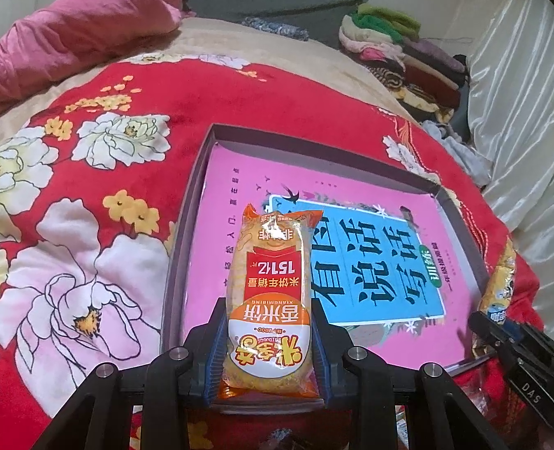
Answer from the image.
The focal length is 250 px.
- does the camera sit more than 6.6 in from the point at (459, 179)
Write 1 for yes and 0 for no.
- 1
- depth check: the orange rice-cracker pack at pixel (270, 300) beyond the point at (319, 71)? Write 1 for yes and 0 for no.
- 0
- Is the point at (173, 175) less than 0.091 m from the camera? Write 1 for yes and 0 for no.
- 0
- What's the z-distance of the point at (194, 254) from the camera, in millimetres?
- The depth is 161 mm.
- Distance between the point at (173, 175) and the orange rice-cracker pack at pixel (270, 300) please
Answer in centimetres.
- Approximately 14.4 cm.
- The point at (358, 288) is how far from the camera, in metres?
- Roughly 0.183 m.
